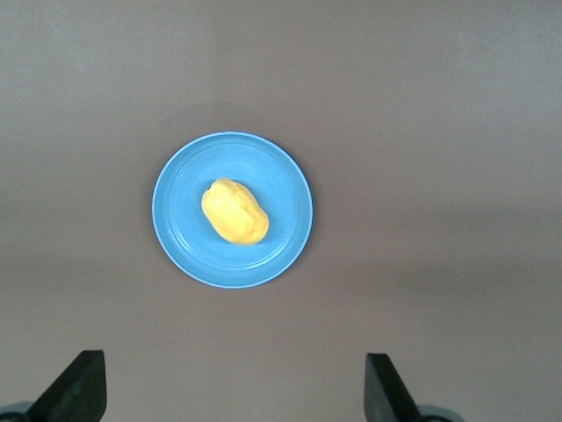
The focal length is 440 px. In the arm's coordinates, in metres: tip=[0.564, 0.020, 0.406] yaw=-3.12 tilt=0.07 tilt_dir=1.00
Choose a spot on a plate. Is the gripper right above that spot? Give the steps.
Plate: pixel (247, 159)
Spot straight below the gripper: (269, 193)
Gap right in the picture ~ -0.027 m
Gap up in the picture ~ 0.044 m
Picture right, in the arm's axes = (cos(yaw), sin(yaw)) = (cos(-3.12), sin(-3.12)) = (-1.000, -0.022)
Picture up, in the arm's axes = (-sin(yaw), cos(yaw)) = (0.022, -1.000)
Move = gap right * picture right + gap up * picture up = -0.027 * (-1.000, -0.022) + 0.044 * (0.022, -1.000) = (0.028, -0.043) m
New position = tip + move = (0.564, 0.020) + (0.028, -0.043) = (0.592, -0.023) m
Distance to move = sqrt(0.028**2 + (-0.043)**2) = 0.051 m
Lined up (within 0.02 m)? 0.051 >= 0.02, so no
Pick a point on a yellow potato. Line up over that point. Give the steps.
Yellow potato: pixel (229, 205)
Spot straight below the gripper: (269, 193)
Gap right in the picture ~ -0.046 m
Gap up in the picture ~ -0.005 m
Picture right, in the arm's axes = (cos(yaw), sin(yaw)) = (cos(-3.12), sin(-3.12)) = (-1.000, -0.022)
Picture up, in the arm's axes = (-sin(yaw), cos(yaw)) = (0.022, -1.000)
Move = gap right * picture right + gap up * picture up = -0.046 * (-1.000, -0.022) + (-0.005) * (0.022, -1.000) = (0.046, 0.006) m
New position = tip + move = (0.564, 0.020) + (0.046, 0.006) = (0.610, 0.026) m
Distance to move = sqrt(0.046**2 + 0.006**2) = 0.046 m
Lined up already (within 0.02 m)? 0.046 >= 0.02, so no
